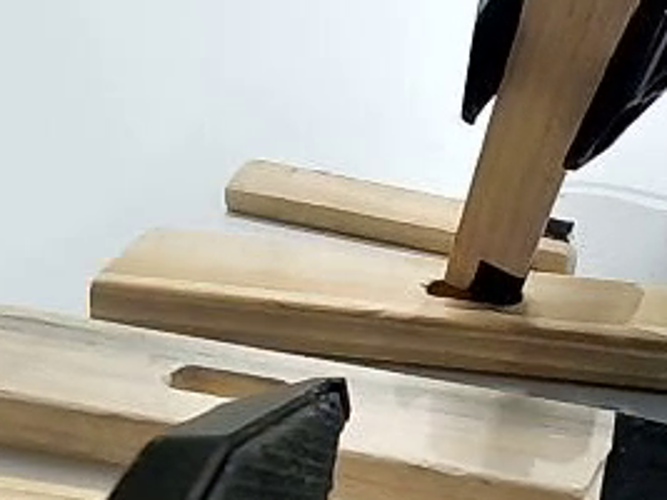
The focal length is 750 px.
The distance of point (588,481) from the crossbar seen at (545,76) is about 0.105 metres.
The range from the camera to point (453,421) is 0.199 metres.
Of the crossbar seen at (545,76) and point (206,46), nearest the camera position is the crossbar seen at (545,76).
The distance from point (508,213) to point (171,243) is 0.112 metres.
